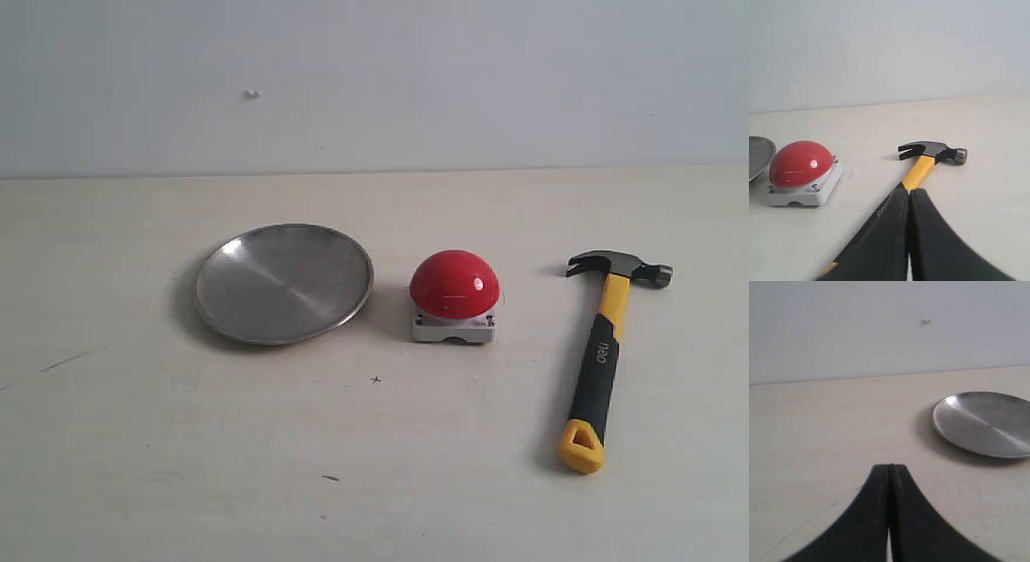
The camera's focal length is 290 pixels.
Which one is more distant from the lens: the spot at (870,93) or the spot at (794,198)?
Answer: The spot at (870,93).
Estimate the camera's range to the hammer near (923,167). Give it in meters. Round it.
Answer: Depth: 0.43 metres.
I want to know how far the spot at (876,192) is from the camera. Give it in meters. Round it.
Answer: Close to 0.44 metres.
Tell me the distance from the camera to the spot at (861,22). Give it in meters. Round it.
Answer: It's about 0.62 metres away.
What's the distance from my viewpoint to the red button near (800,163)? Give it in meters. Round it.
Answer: I'd estimate 0.42 metres.
